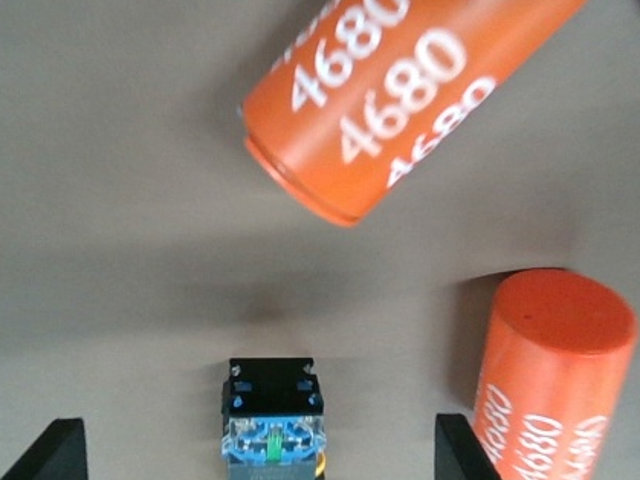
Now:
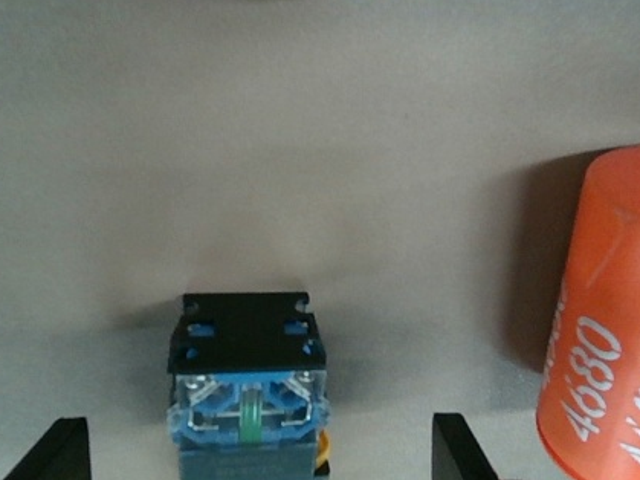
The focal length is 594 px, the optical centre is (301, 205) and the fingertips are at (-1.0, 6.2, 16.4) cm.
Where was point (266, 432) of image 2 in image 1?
[284, 453]
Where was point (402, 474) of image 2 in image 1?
out of view
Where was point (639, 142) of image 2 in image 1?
[535, 266]
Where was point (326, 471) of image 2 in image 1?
[322, 478]
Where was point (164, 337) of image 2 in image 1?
[217, 387]
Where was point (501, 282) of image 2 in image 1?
[444, 352]
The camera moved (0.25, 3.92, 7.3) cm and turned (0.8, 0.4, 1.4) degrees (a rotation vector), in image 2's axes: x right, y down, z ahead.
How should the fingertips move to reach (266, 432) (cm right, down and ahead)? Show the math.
Same point in image 1: (284, 453)
Lens distortion: small
Corrected for the turn = (284, 453) rotated by (-0.8, -0.4, -1.4) degrees = (286, 463)
Parallax in y = 463 − 432 = 31 px
Pixels from centre = 463 − 205 = 258 px
Depth = (focal length × move down − pixels from centre × move ahead) / parallax = (594 × 3.92 − 258 × 7.3) / 31 = (2328.48 − 1883.4) / 31 = 445.08 / 31 = 14.4 cm
Right of the camera = (x − centre x) × depth / focal length = (266 − 301) × 14.4 / 594 = -0.8 cm
Down from the camera = (y − centre y) × depth / focal length = (432 − 205) × 14.4 / 594 = 5.5 cm
From the fingertips = (right, down, depth) − fingertips = (-0.8, 5.5, 14.4) − (-1.0, 6.2, 16.4) = (0.2, -0.7, -2.0) cm
Is that point where the fingertips would close? yes
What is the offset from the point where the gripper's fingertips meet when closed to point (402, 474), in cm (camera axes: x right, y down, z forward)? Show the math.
Same point in image 1: out of view, so can't triangulate
Depth by eye ≈ 19.5 cm
Right of the camera = (x − centre x) × depth / focal length = (402 − 301) × 19.5 / 594 = 3.3 cm
Down from the camera = (y − centre y) × depth / focal length = (474 − 205) × 19.5 / 594 = 8.8 cm
From the fingertips = (right, down, depth) − fingertips = (3.3, 8.8, 19.5) − (-1.0, 6.2, 16.4) = (4.3, 2.6, 3.1) cm
Is that point where the fingertips would close? no
